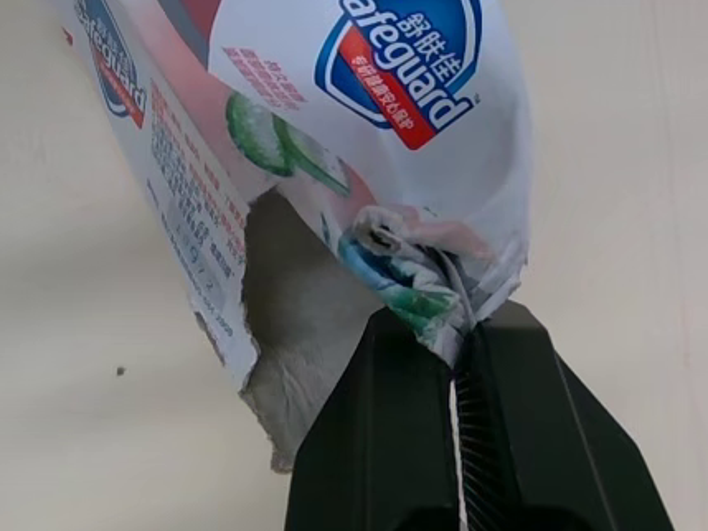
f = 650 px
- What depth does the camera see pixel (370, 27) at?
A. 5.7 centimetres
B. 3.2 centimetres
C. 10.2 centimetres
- C
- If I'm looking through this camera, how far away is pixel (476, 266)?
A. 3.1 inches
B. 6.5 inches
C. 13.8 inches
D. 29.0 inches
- A
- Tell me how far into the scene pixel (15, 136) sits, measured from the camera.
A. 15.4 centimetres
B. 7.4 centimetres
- A
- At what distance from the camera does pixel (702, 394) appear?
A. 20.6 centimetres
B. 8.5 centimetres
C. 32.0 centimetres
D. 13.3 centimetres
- A
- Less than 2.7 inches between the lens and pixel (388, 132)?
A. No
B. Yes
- A
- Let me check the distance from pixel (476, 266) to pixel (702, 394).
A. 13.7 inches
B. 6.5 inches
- B
